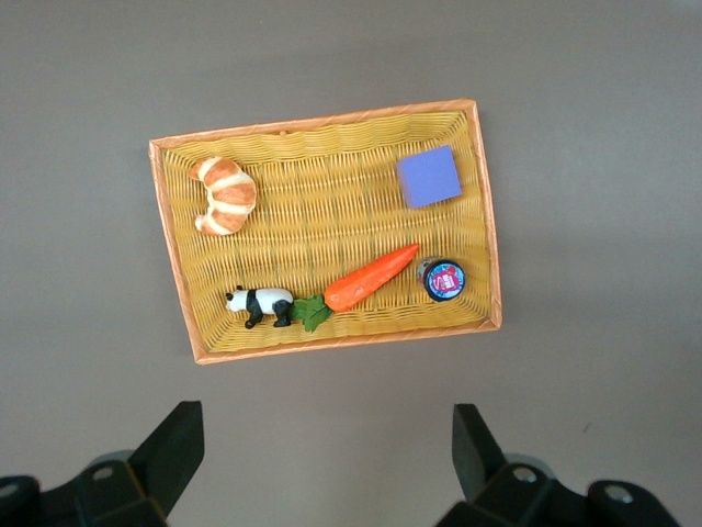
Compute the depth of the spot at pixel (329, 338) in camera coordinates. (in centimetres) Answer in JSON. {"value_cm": 54.5}
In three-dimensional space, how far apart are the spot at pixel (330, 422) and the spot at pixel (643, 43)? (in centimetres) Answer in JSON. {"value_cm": 66.1}
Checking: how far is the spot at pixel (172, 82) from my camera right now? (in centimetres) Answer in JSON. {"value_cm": 55.6}
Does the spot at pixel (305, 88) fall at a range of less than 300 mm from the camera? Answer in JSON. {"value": false}
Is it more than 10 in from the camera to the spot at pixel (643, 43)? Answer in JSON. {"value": true}
